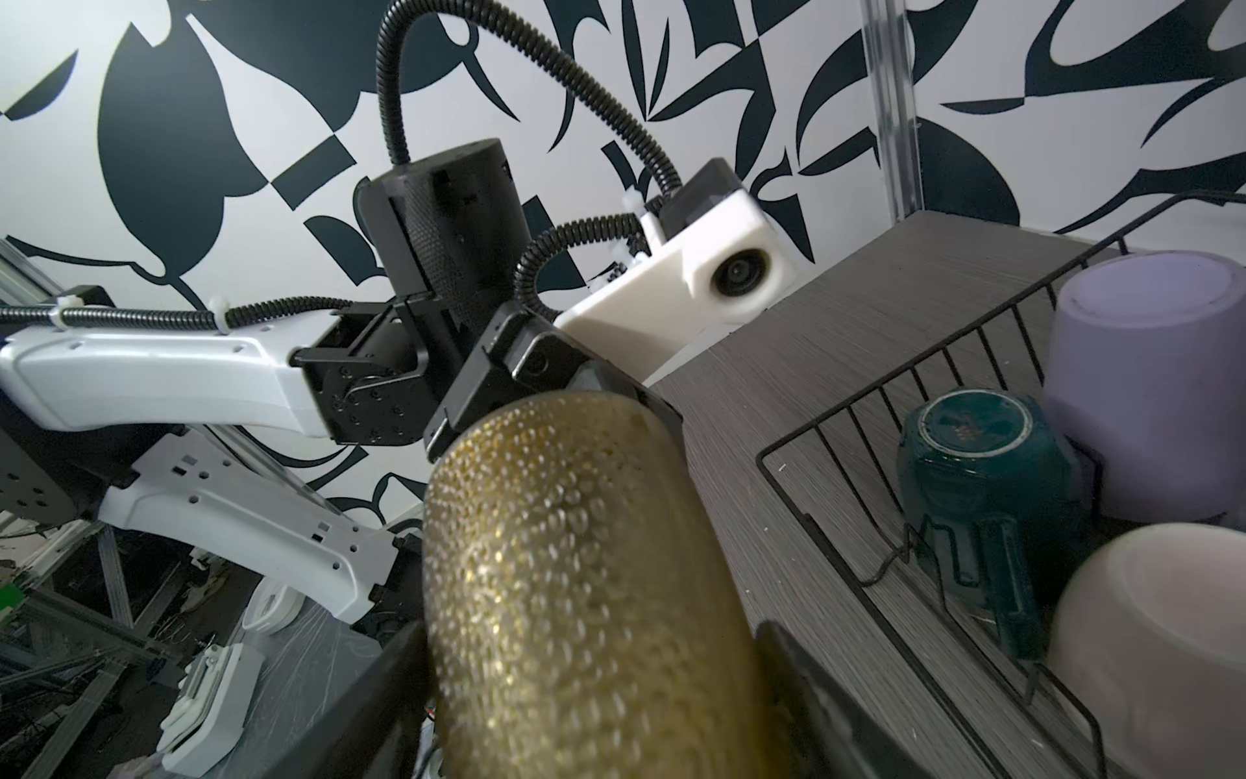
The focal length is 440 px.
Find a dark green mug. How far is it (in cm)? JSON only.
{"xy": [993, 477], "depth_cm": 21.5}
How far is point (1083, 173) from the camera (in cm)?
44.7
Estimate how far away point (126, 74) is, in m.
0.44
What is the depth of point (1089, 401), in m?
0.24
